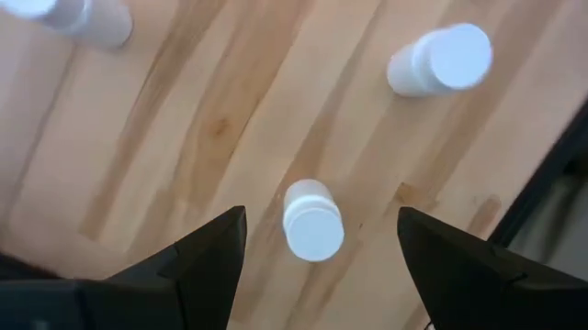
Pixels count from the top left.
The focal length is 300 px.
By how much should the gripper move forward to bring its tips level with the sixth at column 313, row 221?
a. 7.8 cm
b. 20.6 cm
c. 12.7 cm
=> a.
